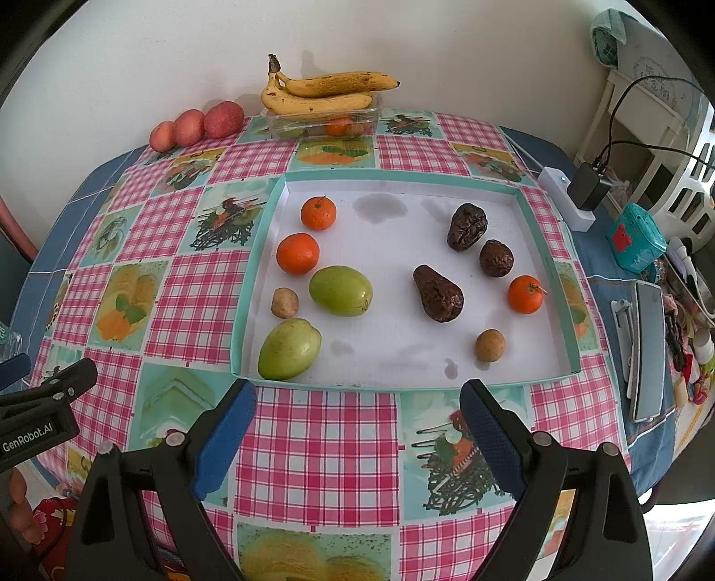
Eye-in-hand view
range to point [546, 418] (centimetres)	18.5
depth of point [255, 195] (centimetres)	30.9
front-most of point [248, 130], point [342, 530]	point [342, 530]
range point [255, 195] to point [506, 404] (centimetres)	35.5
